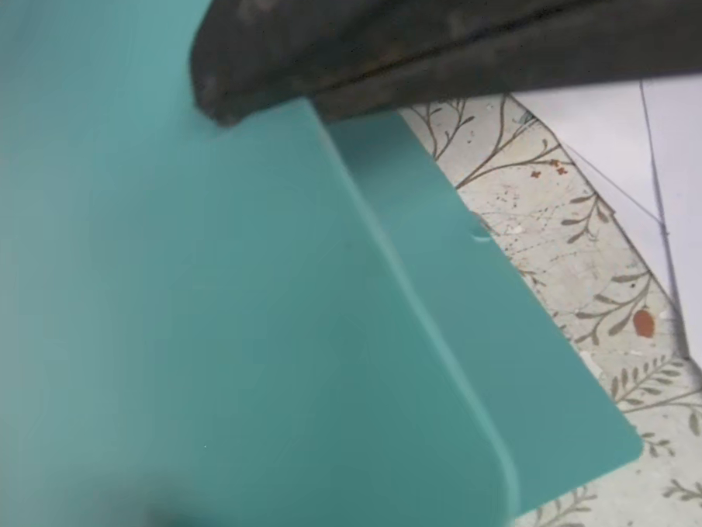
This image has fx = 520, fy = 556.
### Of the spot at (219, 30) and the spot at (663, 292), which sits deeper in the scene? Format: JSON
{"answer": "spot at (663, 292)"}

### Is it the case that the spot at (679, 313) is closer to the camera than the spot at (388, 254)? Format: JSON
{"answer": false}

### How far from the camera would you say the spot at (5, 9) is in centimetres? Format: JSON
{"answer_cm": 17.7}

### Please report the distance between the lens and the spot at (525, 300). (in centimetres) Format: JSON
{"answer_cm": 23.3}

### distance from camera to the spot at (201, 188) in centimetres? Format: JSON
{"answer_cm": 8.8}

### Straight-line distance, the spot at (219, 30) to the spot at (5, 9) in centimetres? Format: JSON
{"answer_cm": 16.2}

